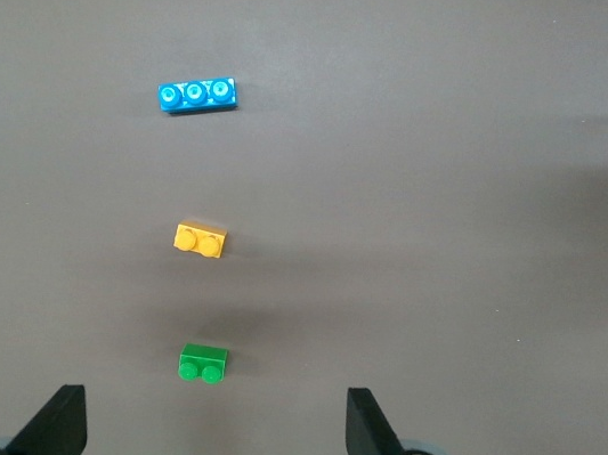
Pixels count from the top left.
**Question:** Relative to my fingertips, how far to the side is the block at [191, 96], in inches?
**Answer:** 2in to the left

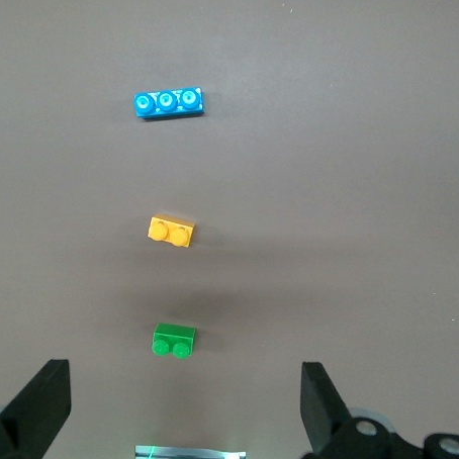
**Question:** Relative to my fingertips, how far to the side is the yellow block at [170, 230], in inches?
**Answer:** 2in to the left

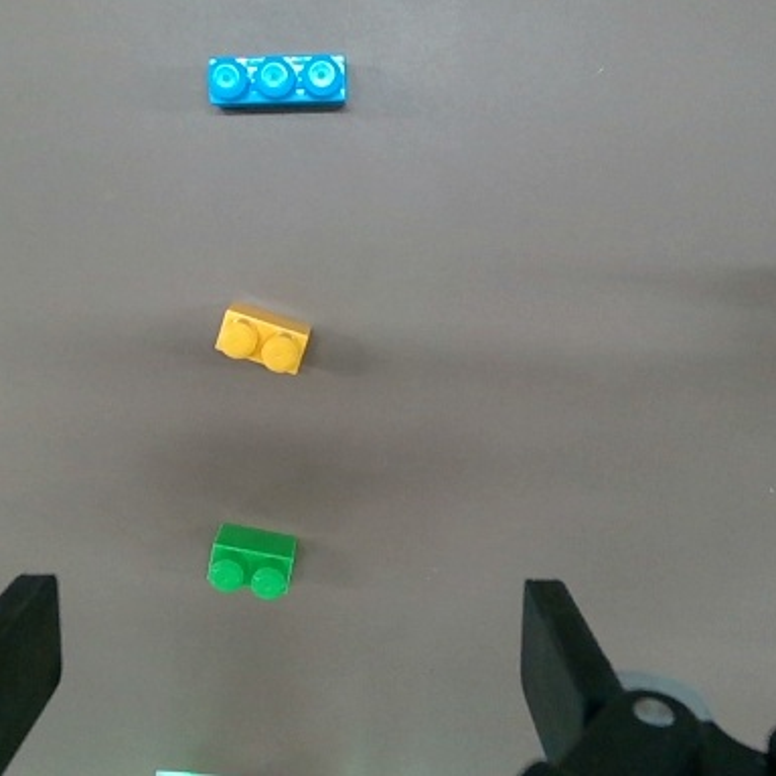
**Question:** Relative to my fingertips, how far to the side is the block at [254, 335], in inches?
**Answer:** 2in to the left

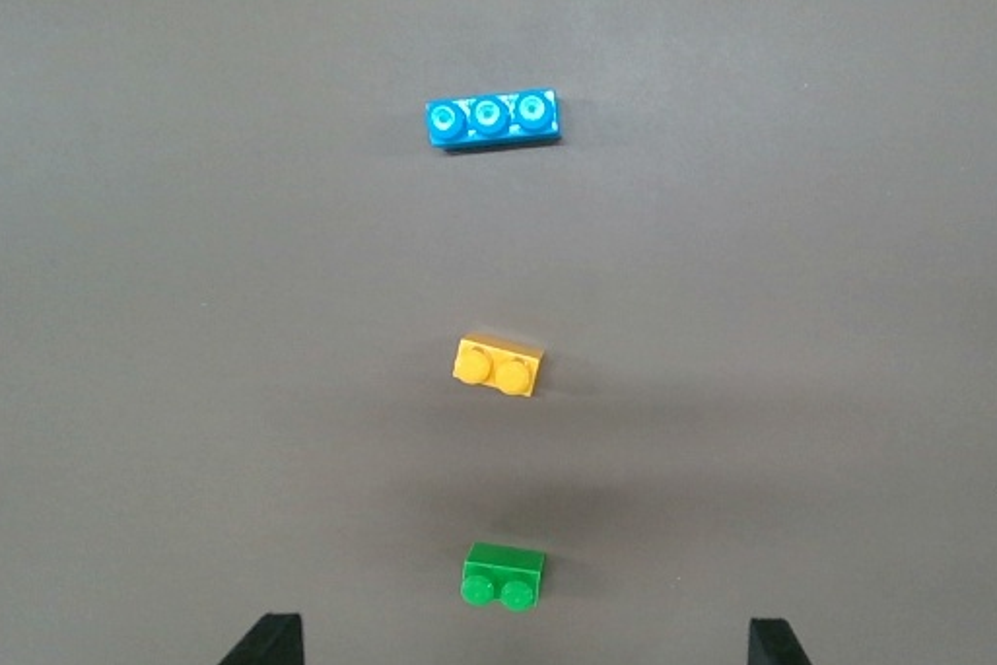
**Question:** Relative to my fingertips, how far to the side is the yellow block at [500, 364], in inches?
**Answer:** 2in to the left

